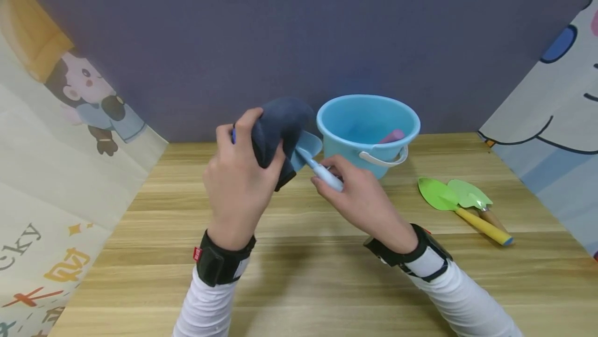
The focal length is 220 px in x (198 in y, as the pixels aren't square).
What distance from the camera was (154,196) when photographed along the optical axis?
564 millimetres

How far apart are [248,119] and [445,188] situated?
0.526 metres

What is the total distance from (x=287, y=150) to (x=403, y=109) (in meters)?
0.312

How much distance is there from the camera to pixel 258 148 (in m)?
0.246

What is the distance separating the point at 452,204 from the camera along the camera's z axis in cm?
50.7

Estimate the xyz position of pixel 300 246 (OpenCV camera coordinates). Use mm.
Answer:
(9, 185, 463)

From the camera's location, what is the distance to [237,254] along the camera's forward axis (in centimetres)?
25.2

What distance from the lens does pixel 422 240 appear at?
262mm

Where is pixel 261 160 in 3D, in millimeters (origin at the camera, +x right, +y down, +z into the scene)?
(-41, -11, 257)

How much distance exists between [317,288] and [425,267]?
218 mm

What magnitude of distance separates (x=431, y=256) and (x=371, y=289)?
0.622 feet

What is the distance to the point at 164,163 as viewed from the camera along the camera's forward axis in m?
0.656

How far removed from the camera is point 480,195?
0.512 metres

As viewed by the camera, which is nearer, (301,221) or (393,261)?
(393,261)

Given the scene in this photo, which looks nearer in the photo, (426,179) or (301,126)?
(301,126)

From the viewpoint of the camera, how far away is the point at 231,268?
25.4 centimetres

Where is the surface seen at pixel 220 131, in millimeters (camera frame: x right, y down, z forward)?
(-88, -48, 252)

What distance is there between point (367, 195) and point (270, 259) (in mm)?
284

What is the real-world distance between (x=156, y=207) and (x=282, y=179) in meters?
0.419

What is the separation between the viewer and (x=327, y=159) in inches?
12.27
